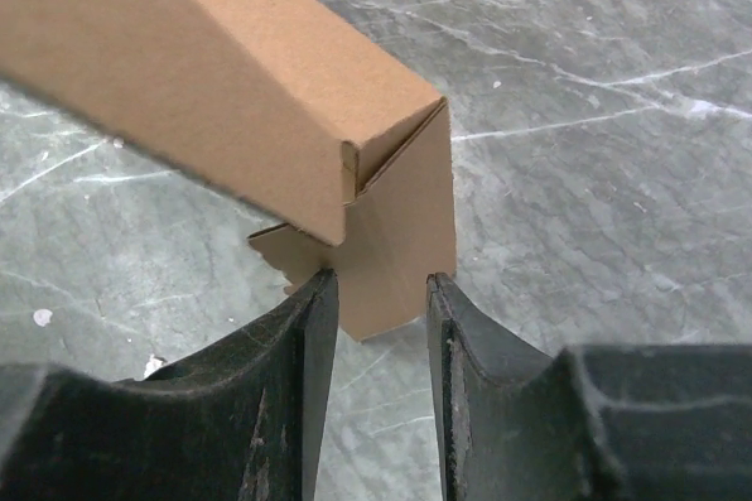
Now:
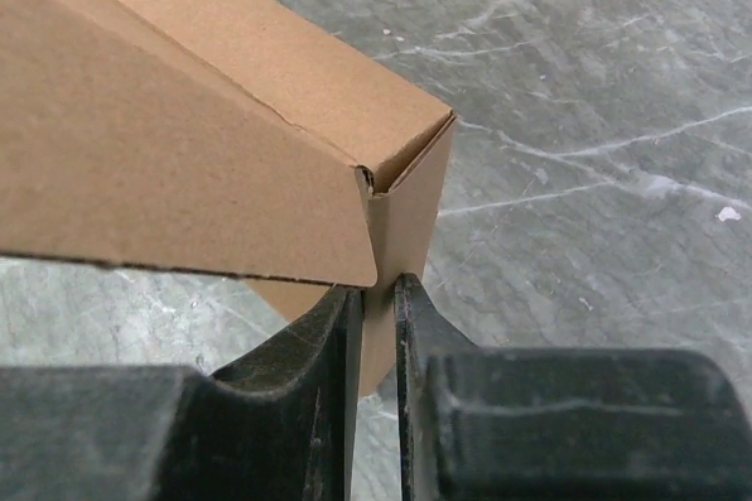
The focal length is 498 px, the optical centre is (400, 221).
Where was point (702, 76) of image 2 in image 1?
[734, 16]
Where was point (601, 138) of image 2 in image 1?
[645, 69]
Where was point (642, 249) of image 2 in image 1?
[688, 161]
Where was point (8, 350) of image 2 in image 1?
[106, 257]
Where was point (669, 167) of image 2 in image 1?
[708, 93]
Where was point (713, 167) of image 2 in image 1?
[748, 92]
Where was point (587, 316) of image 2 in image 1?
[642, 217]
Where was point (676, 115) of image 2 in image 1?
[713, 49]
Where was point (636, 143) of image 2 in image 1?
[678, 73]
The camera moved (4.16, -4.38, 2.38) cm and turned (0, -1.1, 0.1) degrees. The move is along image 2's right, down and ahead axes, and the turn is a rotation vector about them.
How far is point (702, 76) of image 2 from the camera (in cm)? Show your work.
Same point in image 1: (734, 16)
Lens distortion: small
Without the rotation = (734, 16) rotated by (0, 1.1, -0.1) degrees = (748, 13)
Parallax in y = 13 - 76 = -63 px
Pixels from centre = 13 - 221 = -208 px
Depth = (focal length * move down - pixels from centre * move ahead) / parallax = (498 * (-4.38) - (-208) * 2.38) / (-63) = (-2181.24 - (-495.04)) / (-63) = -1686.2 / (-63) = 26.8 cm
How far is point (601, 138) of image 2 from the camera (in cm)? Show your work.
Same point in image 1: (645, 69)
Lens distortion: small
Without the rotation = (645, 69) rotated by (0, 1.1, -0.1) degrees = (657, 67)
Parallax in y = 67 - 138 = -71 px
Pixels from centre = 67 - 221 = -154 px
Depth = (focal length * move down - pixels from centre * move ahead) / parallax = (498 * (-4.38) - (-154) * 2.38) / (-71) = (-2181.24 - (-366.52)) / (-71) = -1814.72 / (-71) = 25.6 cm
